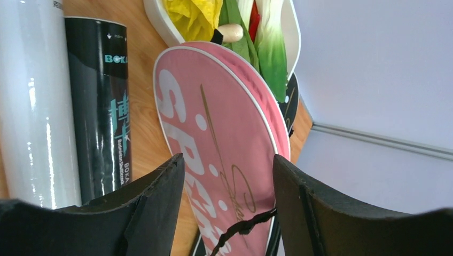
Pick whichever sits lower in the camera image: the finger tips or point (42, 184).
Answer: point (42, 184)
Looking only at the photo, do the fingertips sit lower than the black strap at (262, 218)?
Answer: no
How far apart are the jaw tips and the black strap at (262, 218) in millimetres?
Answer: ~133 millimeters
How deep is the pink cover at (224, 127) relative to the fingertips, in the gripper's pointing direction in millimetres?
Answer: ~65 millimeters
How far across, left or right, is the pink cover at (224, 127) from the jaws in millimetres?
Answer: 5 millimeters to the left
